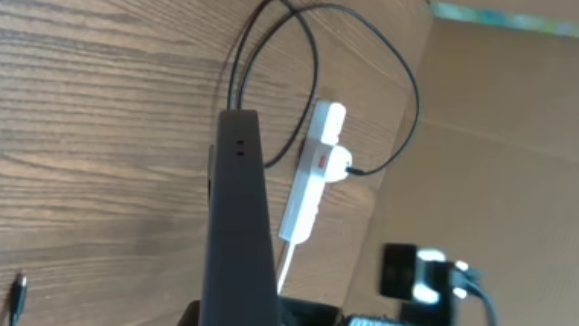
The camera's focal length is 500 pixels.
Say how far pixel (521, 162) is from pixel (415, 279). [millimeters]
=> Around 692 mm, point to point.
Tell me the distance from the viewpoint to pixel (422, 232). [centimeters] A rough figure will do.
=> 103 cm or so.
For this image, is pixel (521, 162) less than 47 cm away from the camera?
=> No
